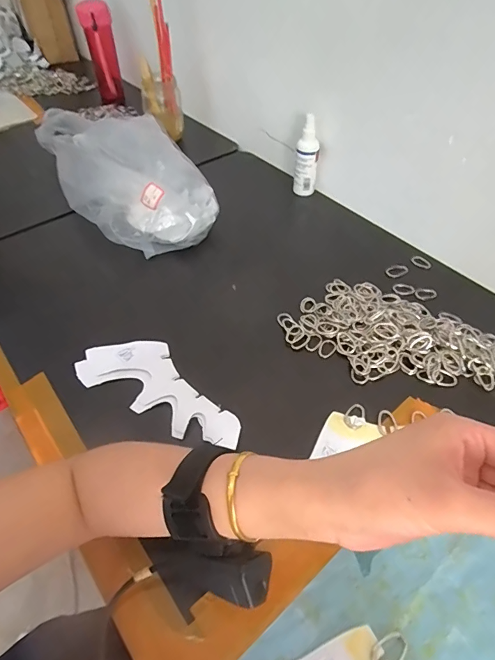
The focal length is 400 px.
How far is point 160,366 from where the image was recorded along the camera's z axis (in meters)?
0.472

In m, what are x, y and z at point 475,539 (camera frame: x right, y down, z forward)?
(0.205, 0.188, 0.354)

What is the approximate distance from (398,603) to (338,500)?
20.3 centimetres

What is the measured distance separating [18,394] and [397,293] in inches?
19.83

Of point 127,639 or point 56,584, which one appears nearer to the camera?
point 127,639

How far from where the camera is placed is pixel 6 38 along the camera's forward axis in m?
1.045

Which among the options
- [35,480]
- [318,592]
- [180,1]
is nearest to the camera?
[35,480]

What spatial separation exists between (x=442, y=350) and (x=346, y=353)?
0.115m

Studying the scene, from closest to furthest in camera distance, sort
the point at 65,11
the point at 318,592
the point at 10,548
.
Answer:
the point at 10,548, the point at 318,592, the point at 65,11

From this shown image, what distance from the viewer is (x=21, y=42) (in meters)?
1.079

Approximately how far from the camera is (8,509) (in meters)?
0.256

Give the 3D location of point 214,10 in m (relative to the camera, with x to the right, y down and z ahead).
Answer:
(-0.062, -0.594, 0.748)

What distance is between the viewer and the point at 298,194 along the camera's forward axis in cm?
72.9

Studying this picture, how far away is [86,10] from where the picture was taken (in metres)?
0.861

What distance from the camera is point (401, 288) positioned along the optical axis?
56.5 cm

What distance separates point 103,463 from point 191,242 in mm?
392

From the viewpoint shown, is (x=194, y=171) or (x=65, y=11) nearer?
(x=194, y=171)

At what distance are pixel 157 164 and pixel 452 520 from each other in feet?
1.961

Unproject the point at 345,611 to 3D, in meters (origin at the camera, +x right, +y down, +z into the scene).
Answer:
(0.080, 0.230, 0.319)

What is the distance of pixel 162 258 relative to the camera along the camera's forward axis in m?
0.622

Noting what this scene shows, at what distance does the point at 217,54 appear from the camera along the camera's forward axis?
78.5 centimetres

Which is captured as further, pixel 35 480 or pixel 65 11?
pixel 65 11

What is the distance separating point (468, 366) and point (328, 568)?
0.282 m
